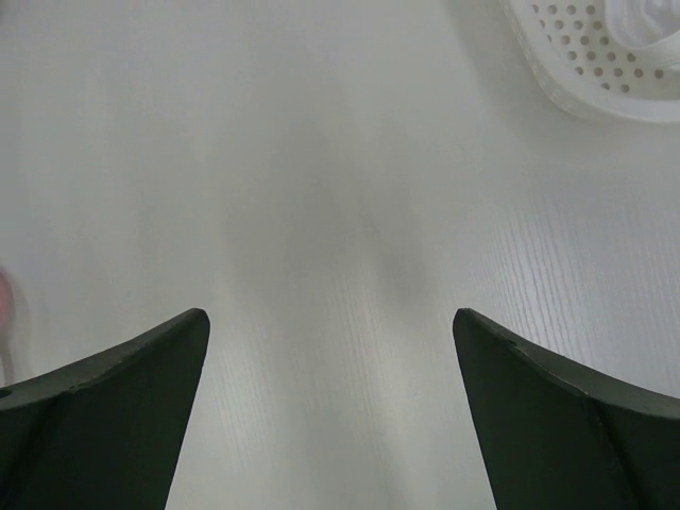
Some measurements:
What's the straight distance from pixel (182, 30) over to pixel (102, 60)? In inches, please. 3.4 in.
What's the straight distance from pixel (540, 158) over to pixel (358, 219)? In inches, please. 5.4 in.
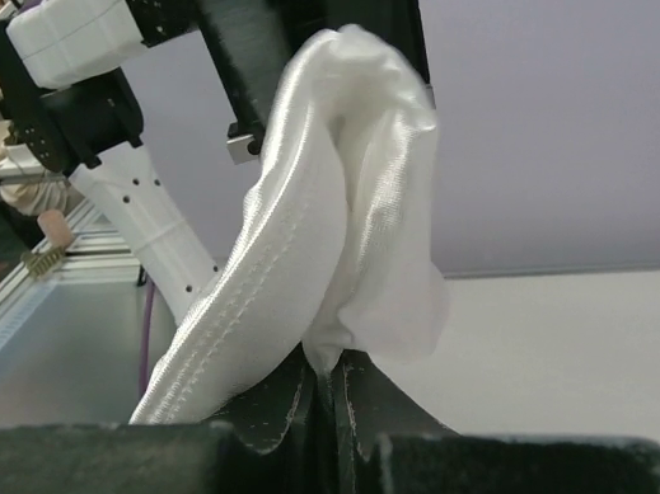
What's the straight distance from pixel (48, 478) over to pixel (54, 360)? In inches, please. 31.7 in.
What's the straight distance from pixel (572, 471) over to pixel (79, 211)? In inches, please. 47.8 in.
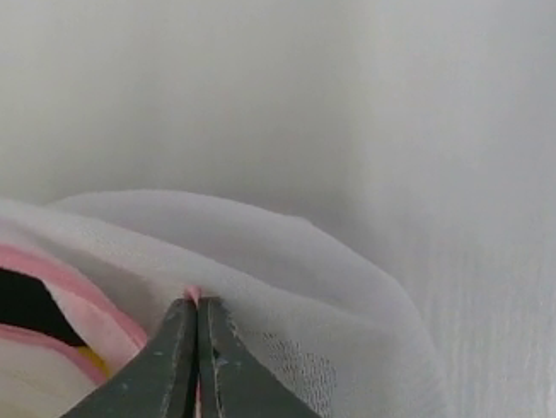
What's the straight distance from pixel (161, 16) over to pixel (476, 214)? In inches, please. 4.7 in.
What's the straight distance from pixel (480, 297) over to pixel (251, 87)? In inches, please. 3.6 in.
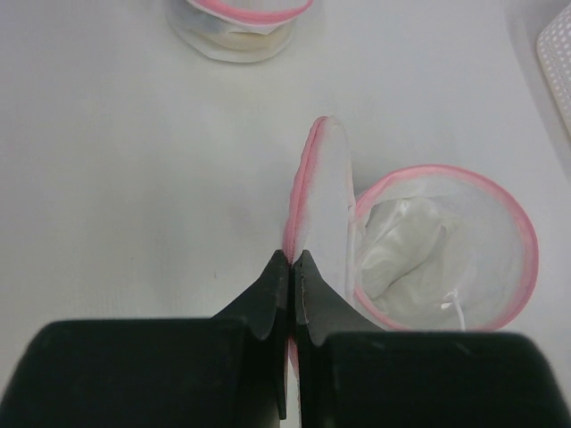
What's the straight distance from pixel (223, 281) over to pixel (243, 174)? In inches, please. 4.8 in.
What's the straight distance from pixel (468, 78) over to pixel (439, 143)? In inches, please. 5.2 in.
